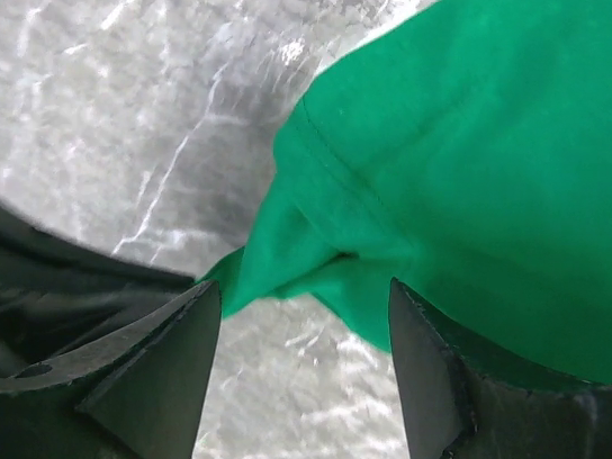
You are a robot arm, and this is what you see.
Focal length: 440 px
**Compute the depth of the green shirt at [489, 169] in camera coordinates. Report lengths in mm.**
154 mm

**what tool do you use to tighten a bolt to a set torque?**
a torque wrench

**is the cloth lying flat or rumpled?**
rumpled, with some folds

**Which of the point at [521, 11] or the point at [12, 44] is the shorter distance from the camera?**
the point at [521, 11]

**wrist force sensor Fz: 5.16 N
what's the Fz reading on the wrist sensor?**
5.16 N

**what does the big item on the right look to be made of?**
fabric

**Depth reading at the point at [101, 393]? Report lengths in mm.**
69 mm

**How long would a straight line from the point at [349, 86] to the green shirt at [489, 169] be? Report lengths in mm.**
61 mm

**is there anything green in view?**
Yes, there's a green item in view.

